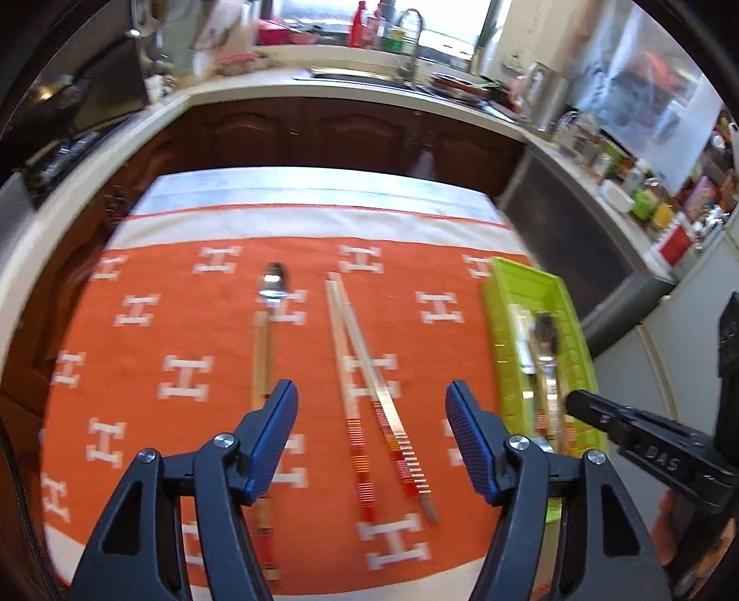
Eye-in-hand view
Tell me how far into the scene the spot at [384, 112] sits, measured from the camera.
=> Depth: 66.7 cm.
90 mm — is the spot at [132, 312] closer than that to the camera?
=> No.
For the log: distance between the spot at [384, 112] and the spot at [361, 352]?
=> Approximately 73.8 cm.
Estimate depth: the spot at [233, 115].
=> Somewhere near 59.2 cm.
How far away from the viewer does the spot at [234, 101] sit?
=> Looks like 55.8 cm.
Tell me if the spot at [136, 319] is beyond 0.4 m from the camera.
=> No.
